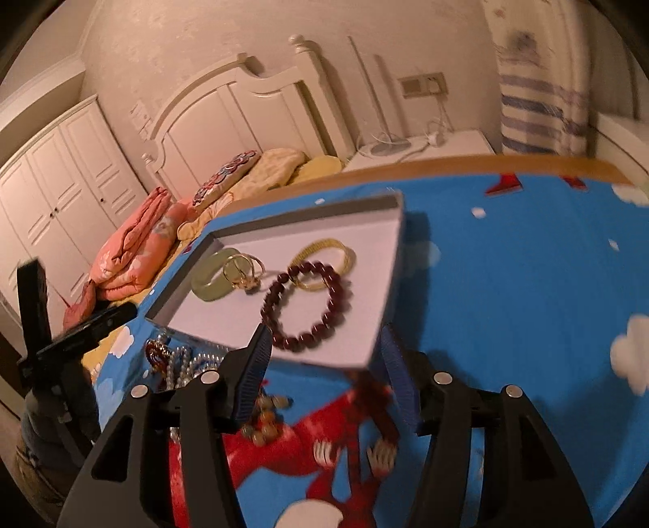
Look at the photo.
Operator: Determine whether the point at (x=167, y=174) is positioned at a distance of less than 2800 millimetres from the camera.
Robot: Yes
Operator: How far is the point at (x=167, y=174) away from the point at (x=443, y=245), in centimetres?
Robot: Around 194.4 centimetres.
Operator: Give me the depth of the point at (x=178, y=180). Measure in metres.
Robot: It's 1.491 metres away.
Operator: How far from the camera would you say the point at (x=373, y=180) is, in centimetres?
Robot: Maybe 33.6 centimetres.
